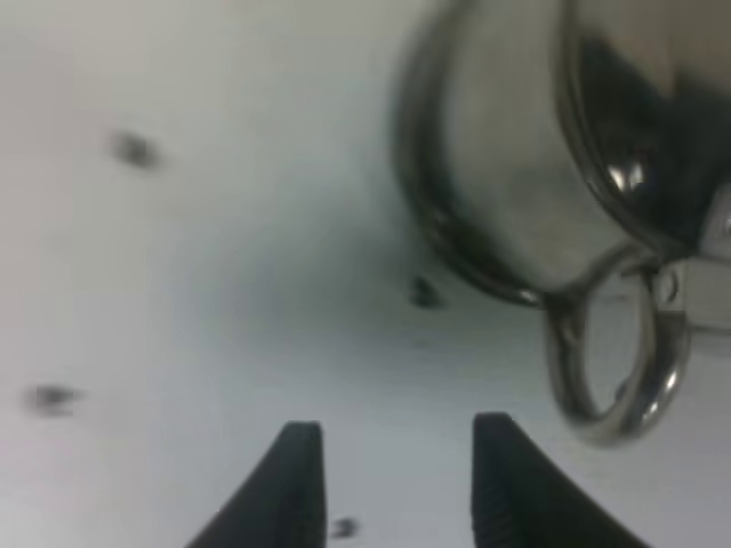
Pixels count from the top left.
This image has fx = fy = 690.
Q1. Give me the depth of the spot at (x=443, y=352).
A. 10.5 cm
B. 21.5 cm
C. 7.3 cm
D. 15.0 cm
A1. B.

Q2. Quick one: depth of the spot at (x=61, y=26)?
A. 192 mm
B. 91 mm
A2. A.

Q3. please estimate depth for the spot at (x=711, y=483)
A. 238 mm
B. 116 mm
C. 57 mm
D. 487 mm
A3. A.

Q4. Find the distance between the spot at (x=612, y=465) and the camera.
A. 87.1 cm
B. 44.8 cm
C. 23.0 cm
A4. C.

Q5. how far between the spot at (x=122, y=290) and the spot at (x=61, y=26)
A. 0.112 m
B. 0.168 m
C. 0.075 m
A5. C.

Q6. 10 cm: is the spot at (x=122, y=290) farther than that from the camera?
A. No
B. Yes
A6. B.

